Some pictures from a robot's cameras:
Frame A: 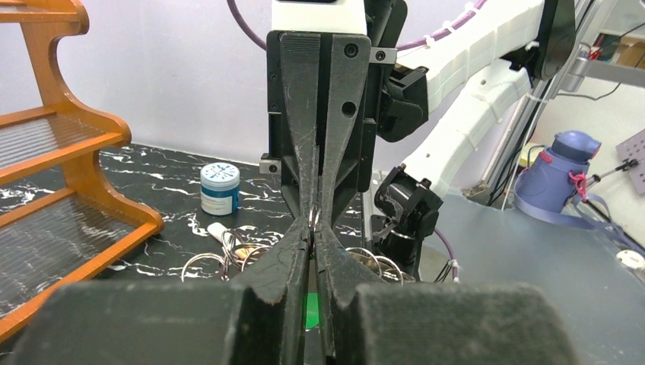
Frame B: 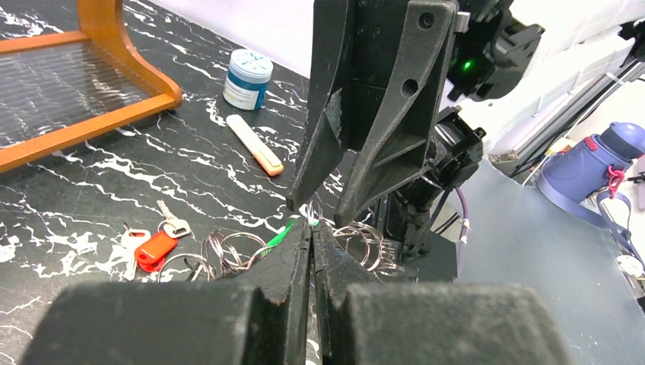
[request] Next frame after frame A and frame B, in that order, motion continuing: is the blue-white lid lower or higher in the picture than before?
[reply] higher
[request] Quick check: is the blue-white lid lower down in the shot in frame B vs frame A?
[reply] no
